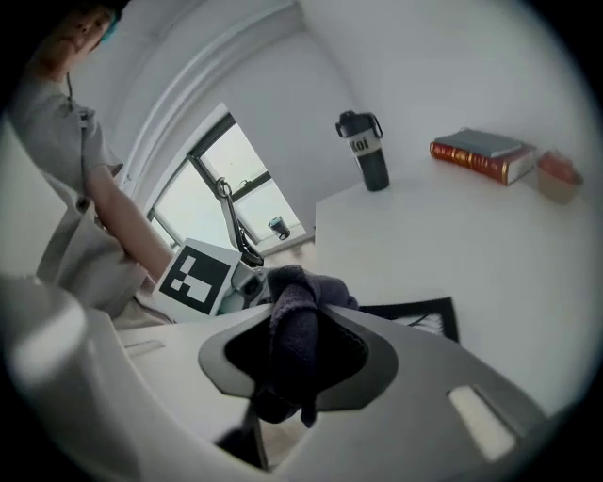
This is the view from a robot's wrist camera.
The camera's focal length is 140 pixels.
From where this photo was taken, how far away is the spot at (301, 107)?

1.05 meters.

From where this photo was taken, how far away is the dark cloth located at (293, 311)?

0.08 meters.

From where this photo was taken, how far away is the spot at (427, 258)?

0.16 meters.

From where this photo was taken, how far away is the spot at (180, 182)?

1.86 meters.

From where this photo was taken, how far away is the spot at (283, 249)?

2.11 meters.

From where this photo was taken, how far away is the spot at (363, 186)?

0.43 meters.

